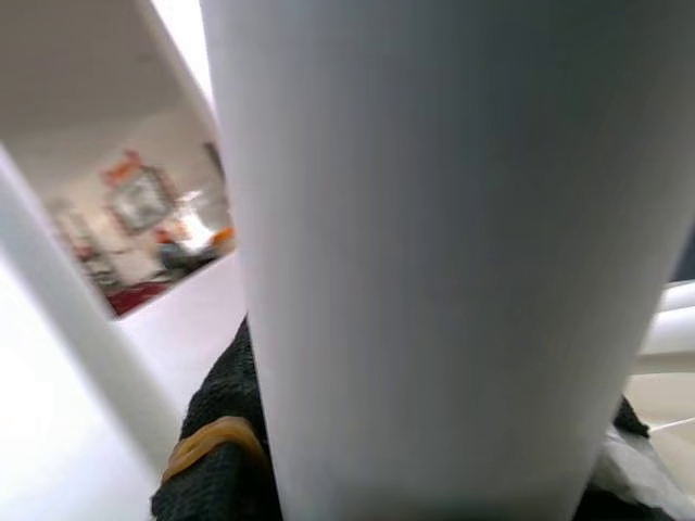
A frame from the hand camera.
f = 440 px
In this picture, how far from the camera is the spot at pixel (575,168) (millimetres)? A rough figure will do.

43

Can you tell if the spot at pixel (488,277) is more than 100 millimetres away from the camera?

no

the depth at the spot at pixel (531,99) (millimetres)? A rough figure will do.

40

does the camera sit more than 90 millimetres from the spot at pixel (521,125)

no

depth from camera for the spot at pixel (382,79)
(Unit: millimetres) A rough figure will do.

42

